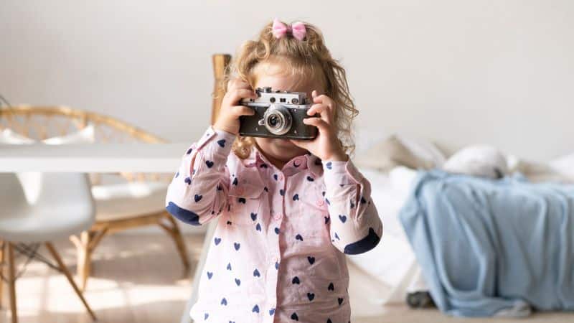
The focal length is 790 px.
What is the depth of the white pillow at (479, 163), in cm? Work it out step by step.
Endpoints: (444, 162), (508, 171)
Physical size: about 28.3 cm
Apparent size = sqrt((508 - 444)^2 + (171 - 162)^2) = 65 px
Distance = focal length * physical size / apparent size = 790 * 28.3 / 65 = 344.0 cm
